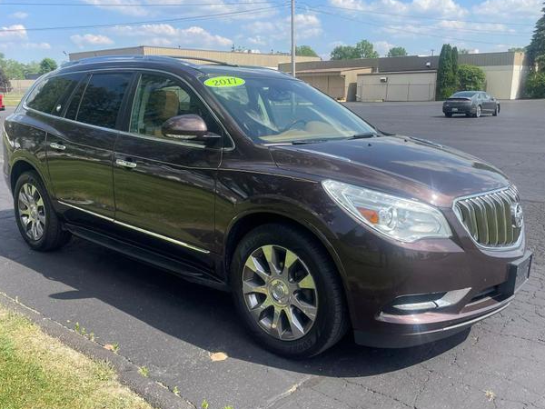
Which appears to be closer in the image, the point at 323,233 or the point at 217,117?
the point at 323,233

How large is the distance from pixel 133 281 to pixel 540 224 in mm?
4796

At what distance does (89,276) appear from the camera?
4.88 metres

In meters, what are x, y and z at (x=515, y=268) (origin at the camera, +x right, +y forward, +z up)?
(1.48, 3.22, -0.39)

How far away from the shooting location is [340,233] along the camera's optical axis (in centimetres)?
300

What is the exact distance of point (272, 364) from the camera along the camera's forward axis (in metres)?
3.38

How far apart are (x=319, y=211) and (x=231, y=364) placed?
1.16m

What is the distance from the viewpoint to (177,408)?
282 centimetres

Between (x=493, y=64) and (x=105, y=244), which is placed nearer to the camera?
(x=105, y=244)

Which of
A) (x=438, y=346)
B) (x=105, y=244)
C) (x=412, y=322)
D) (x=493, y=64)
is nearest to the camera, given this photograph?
(x=412, y=322)

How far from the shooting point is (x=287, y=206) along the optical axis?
321 centimetres

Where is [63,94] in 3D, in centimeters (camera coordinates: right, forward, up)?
(-209, 523, 110)

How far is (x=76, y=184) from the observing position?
4793 millimetres

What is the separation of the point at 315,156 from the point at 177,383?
5.30 ft

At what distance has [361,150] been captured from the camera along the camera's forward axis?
360 centimetres

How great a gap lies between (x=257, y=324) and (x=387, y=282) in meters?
1.03

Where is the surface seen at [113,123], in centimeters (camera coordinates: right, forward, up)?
(-136, 448, 69)

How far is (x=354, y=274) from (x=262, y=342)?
37.0 inches

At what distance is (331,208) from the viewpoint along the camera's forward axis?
3.04 metres

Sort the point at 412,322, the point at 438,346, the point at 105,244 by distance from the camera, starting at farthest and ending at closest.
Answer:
the point at 105,244, the point at 438,346, the point at 412,322

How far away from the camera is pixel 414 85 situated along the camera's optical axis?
60.0m

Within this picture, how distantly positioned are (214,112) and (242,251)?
1.03m

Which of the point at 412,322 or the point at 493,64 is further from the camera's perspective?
the point at 493,64
